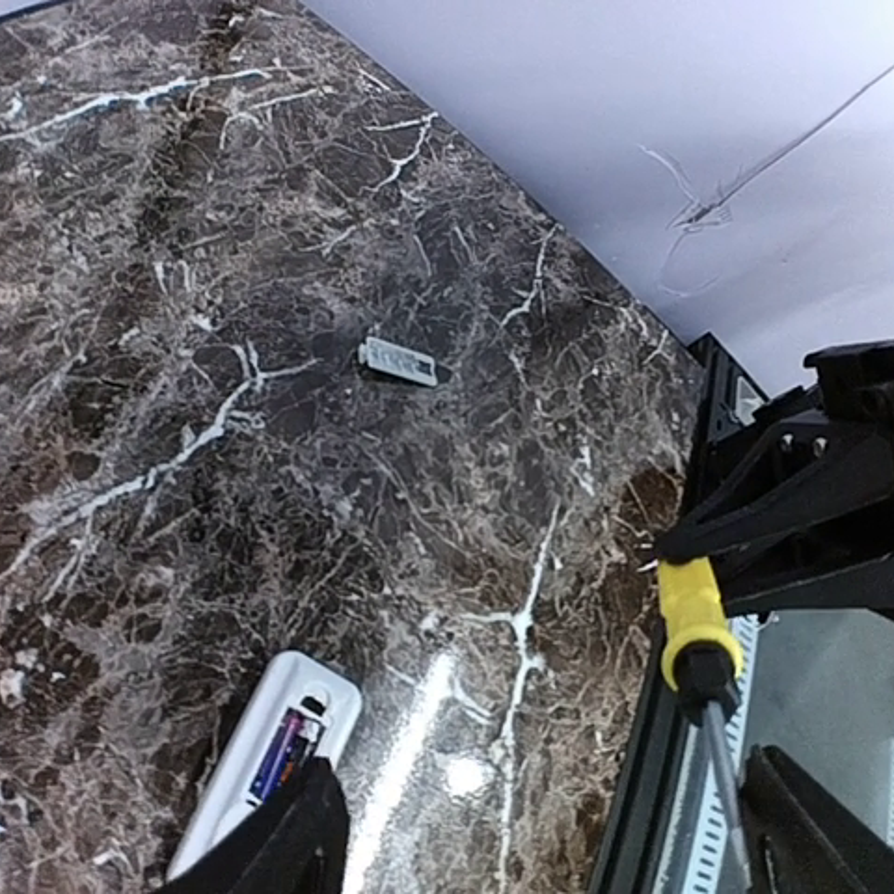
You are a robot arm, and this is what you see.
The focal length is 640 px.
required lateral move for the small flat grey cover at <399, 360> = left
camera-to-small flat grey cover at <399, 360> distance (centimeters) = 41.5
